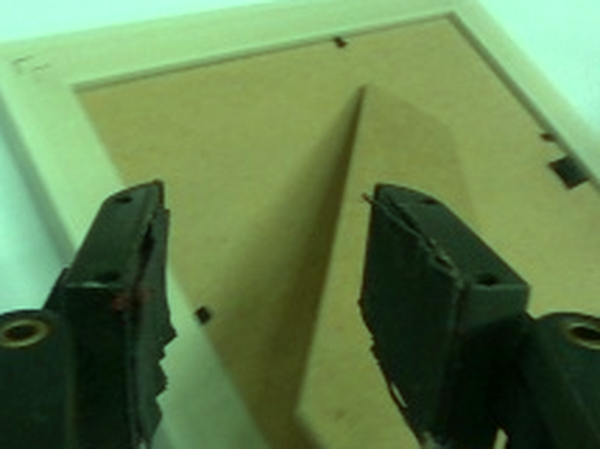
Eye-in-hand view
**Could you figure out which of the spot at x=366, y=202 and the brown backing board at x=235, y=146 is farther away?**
the brown backing board at x=235, y=146

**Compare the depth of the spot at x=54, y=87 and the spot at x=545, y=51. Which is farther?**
the spot at x=545, y=51

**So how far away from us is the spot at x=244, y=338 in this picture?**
18.6 cm

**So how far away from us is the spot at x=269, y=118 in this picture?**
23.5 cm

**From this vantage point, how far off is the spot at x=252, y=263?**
20.0 cm

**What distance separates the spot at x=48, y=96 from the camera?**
19.8 cm

